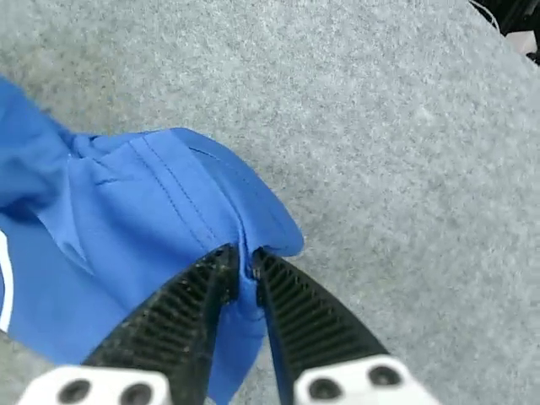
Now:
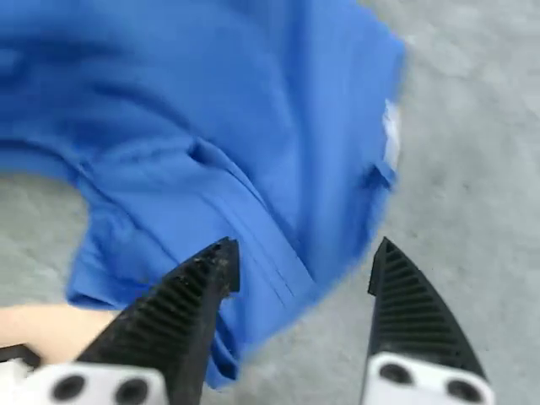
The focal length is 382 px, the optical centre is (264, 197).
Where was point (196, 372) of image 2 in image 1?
on the gripper
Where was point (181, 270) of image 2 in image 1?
on the gripper
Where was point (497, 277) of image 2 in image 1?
out of view
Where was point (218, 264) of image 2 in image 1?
on the gripper
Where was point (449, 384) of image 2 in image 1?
on the gripper
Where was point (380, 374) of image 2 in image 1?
on the gripper
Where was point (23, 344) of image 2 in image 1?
out of view
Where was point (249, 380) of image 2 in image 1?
out of view
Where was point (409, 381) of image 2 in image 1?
on the gripper
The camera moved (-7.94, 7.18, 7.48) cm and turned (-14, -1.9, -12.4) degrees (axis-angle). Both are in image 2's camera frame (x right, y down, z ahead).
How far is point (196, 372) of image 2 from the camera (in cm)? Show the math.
Same point in image 1: it moves with the camera, so can't triangulate
Estimated depth ≈ 9.3 cm
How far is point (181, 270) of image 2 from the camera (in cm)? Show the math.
Same point in image 1: it moves with the camera, so can't triangulate
Estimated depth ≈ 11.2 cm
